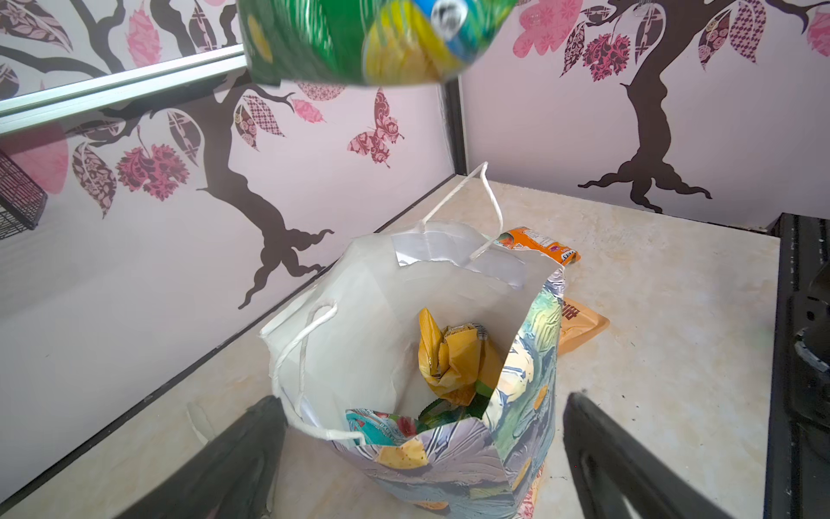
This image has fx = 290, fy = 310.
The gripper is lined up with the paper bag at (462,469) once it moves 27 mm to the right and 102 mm down.
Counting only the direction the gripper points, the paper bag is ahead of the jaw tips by 38 mm.
